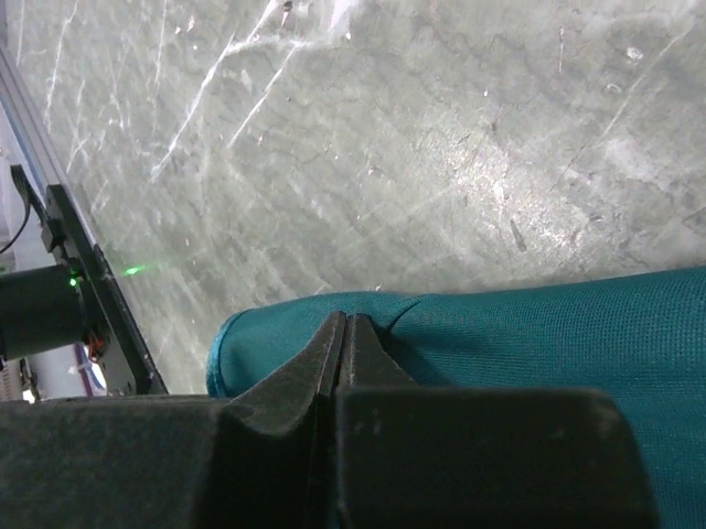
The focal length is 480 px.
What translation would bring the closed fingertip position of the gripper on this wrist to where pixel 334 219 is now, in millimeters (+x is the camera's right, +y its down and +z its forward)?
(-5, -33, 10)

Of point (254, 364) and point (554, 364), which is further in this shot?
point (254, 364)

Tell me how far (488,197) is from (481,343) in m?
0.036

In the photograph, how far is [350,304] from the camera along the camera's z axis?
0.492ft

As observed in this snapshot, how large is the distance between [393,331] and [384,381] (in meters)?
0.046

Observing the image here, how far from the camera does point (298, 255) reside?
17.9 cm

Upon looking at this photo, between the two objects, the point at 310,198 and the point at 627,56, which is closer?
the point at 627,56

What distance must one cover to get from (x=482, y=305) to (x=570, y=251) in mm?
24

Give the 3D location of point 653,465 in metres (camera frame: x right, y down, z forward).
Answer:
(0.060, 0.040, 0.093)

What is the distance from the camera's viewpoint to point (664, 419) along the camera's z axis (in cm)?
9.0

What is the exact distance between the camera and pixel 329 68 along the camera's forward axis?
14.8 cm

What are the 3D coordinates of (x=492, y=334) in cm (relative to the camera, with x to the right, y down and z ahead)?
(3.3, 1.7, 11.3)

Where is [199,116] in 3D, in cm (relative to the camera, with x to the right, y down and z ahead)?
(-6.8, -6.6, 21.3)

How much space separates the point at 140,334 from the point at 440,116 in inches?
11.19

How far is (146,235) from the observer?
11.33 inches

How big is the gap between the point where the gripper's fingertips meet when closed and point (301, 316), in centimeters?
2.3

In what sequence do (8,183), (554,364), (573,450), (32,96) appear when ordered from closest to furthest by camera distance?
1. (573,450)
2. (554,364)
3. (32,96)
4. (8,183)

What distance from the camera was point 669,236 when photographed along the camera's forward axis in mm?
89

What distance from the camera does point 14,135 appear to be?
48.0 cm

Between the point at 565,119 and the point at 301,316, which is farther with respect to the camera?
the point at 301,316

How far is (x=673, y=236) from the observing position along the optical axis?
0.089 metres

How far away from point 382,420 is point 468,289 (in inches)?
3.84

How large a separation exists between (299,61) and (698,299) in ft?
0.431

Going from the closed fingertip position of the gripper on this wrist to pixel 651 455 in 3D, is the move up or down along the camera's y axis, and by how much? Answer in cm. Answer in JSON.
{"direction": "down", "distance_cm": 2.0}

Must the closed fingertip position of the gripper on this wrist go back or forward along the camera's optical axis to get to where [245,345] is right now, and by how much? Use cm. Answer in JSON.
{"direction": "forward", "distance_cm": 3.7}

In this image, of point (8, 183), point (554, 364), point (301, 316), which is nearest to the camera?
point (554, 364)

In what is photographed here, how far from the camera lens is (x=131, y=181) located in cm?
28.9
